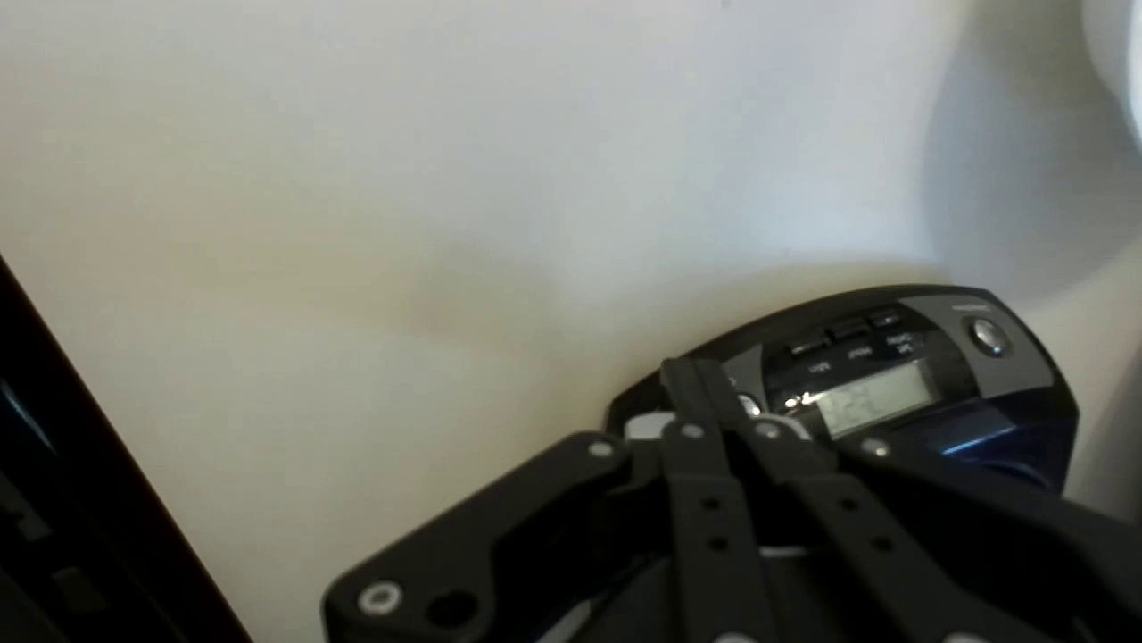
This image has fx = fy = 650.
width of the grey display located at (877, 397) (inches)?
0.5 in

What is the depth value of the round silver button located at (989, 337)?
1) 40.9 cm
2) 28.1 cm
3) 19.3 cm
3

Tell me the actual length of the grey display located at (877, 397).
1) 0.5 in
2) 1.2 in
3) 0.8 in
2

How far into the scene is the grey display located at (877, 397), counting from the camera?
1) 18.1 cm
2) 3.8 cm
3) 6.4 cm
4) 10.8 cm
1

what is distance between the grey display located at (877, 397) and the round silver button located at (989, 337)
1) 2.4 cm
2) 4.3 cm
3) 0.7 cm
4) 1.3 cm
2

